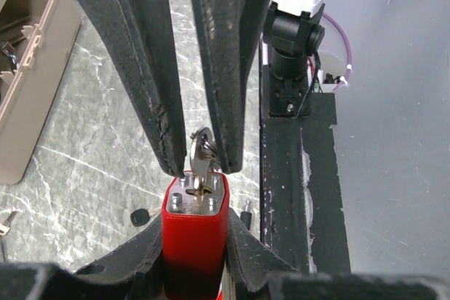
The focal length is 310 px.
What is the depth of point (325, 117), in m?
0.529
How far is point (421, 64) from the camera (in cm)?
56.2
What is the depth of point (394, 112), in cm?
52.4
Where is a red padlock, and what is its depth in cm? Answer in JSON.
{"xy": [196, 210], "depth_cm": 8.6}
